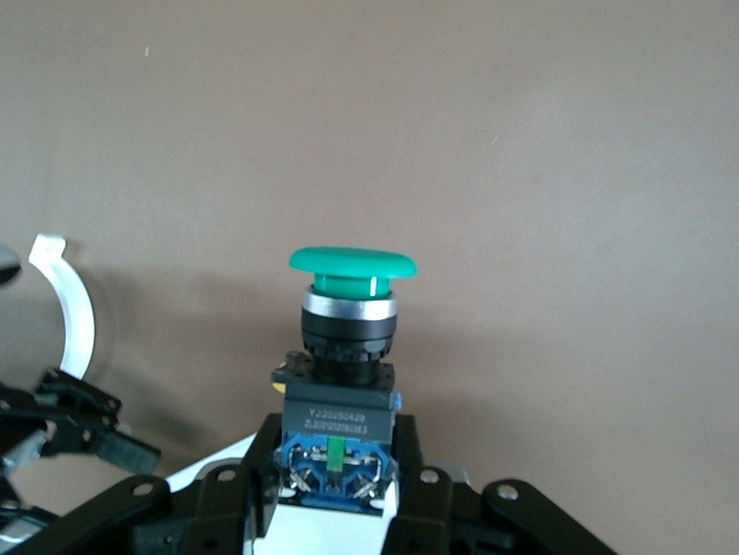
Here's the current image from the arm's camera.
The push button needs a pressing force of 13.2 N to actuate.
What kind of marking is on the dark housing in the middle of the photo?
Printed letters and numbers

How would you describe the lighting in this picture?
Dim, with soft shadows

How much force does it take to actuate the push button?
The push button takes 13.2 N to actuate.

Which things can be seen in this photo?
A push button with a switch body, black gripper parts, a curved white piece and a plain wall or surface behind them.

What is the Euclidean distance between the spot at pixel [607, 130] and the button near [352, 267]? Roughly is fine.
Approximately 28 centimeters.

